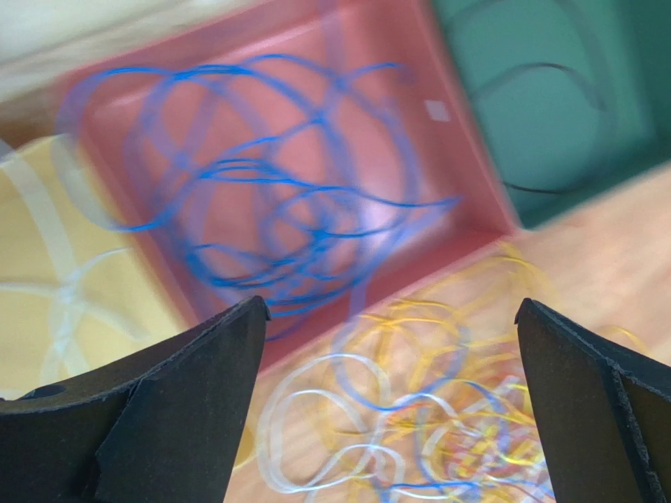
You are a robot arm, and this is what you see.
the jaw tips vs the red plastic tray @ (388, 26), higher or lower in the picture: lower
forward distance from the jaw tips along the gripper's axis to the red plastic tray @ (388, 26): 21.8 centimetres
